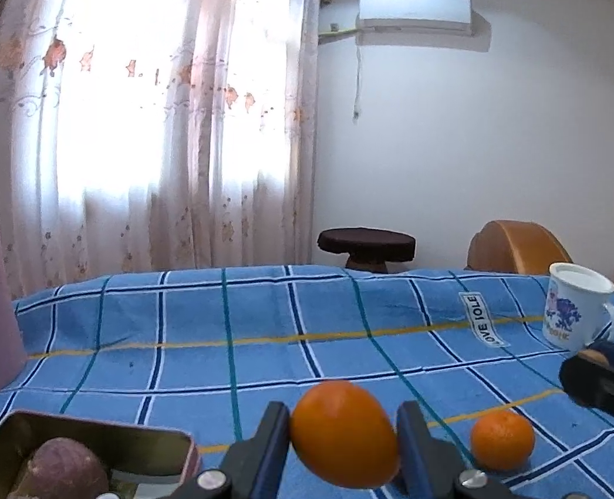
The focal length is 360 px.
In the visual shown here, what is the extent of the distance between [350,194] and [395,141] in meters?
0.516

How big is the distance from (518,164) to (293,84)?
1597 mm

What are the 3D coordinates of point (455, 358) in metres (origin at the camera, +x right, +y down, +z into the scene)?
(0.159, 0.112, 0.346)

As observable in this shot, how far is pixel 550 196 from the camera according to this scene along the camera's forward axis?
2.096 m

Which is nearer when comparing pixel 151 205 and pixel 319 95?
pixel 151 205

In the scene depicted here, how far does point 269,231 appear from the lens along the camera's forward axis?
2.176 meters

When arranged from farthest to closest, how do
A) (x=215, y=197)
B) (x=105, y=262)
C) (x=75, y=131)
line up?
(x=215, y=197) > (x=105, y=262) > (x=75, y=131)

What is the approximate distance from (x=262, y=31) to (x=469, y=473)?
217.8cm

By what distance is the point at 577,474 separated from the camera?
161mm

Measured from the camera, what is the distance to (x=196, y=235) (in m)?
1.524

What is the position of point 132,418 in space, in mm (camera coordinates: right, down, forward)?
(-142, 125, 237)

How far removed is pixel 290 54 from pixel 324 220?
4.081 ft

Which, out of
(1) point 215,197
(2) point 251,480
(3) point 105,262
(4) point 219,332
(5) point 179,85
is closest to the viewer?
(2) point 251,480

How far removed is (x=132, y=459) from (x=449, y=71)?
2.727 m

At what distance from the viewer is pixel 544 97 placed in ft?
6.551

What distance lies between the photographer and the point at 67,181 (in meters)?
0.914

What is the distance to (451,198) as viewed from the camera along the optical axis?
2.367m

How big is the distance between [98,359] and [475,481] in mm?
375

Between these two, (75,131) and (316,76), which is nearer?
(75,131)

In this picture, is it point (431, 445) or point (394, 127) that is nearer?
point (431, 445)

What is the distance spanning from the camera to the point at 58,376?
0.289 metres

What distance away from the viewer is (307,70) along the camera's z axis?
7.590 feet

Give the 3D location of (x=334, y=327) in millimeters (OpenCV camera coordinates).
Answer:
(31, 87, 392)
